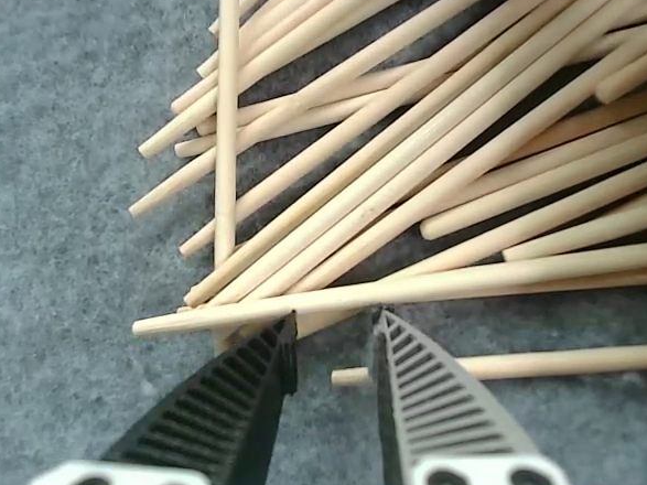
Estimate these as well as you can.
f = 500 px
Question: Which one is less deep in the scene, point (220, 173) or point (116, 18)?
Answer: point (220, 173)

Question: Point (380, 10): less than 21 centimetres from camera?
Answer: Yes

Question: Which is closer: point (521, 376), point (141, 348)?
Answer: point (521, 376)

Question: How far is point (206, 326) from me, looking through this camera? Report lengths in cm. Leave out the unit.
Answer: 13.1

